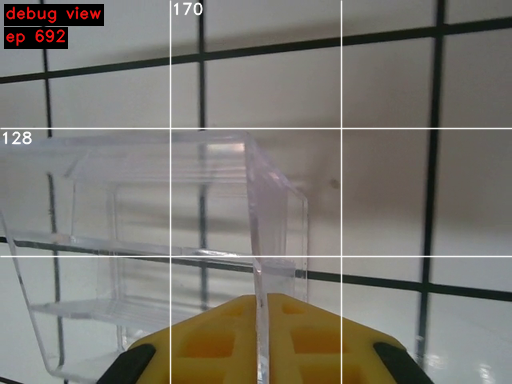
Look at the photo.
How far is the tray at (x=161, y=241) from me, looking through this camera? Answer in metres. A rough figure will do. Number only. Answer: 0.17
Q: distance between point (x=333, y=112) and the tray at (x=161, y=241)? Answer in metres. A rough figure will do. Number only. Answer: 0.11
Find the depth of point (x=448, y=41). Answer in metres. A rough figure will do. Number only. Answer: 0.12
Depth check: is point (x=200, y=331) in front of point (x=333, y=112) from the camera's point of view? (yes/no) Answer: yes
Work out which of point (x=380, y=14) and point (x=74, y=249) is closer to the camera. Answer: point (x=380, y=14)
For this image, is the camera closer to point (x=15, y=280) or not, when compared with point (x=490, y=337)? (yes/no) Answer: no
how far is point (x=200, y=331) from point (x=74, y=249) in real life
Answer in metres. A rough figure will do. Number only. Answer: 0.15
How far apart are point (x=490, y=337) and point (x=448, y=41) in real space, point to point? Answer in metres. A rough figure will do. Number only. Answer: 0.12
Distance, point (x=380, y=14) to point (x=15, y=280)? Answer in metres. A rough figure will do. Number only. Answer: 0.26
